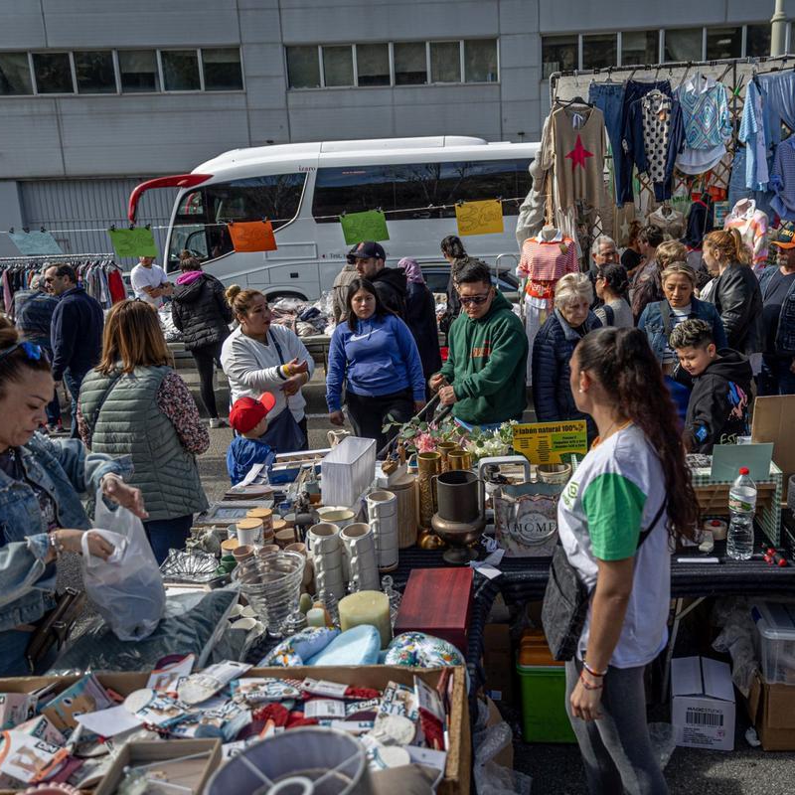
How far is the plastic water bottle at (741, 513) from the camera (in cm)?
275.2
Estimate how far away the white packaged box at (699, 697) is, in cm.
289.1
